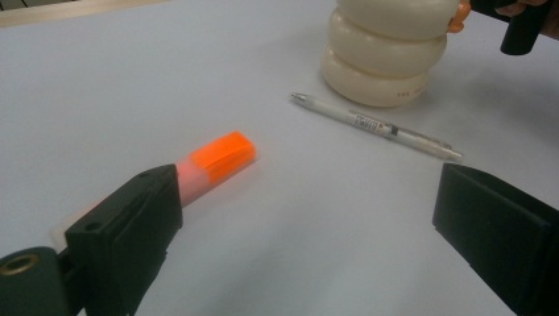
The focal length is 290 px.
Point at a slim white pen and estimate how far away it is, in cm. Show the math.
Location: (426, 144)
Opposite edges: (291, 95), (462, 157)
Span in pixels = √((462 − 291)² + (157 − 95)²) = 182 px
Real span ≈ 14.7 cm
Depth = focal length × real span ÷ span in pixels = 290 × 14.7 ÷ 182 = 23.4 cm
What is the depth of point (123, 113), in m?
0.22
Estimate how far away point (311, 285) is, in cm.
15.2
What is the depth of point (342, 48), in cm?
24.1
